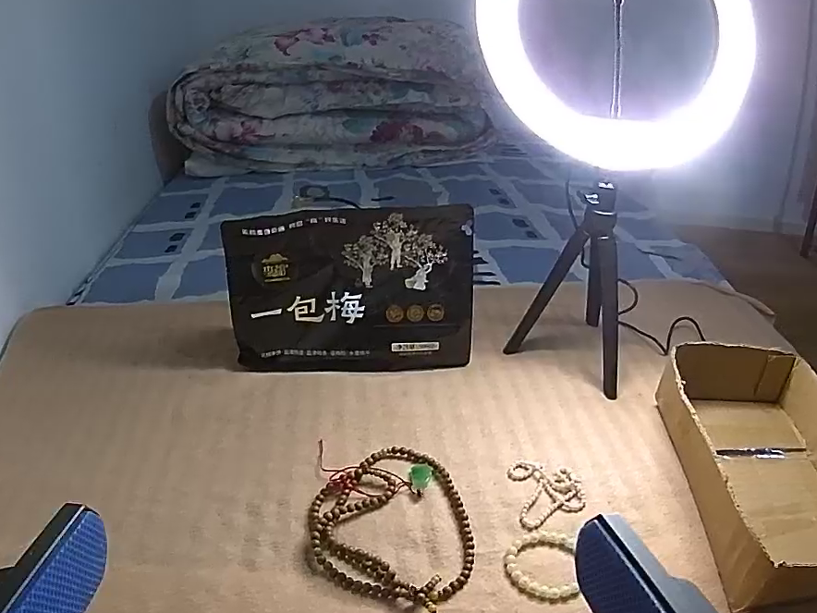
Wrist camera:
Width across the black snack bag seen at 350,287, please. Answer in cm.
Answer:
Approx. 15.8 centimeters
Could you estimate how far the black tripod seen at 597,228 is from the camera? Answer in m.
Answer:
Approx. 0.490 meters
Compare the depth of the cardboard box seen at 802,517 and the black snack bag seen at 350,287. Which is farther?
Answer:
The black snack bag
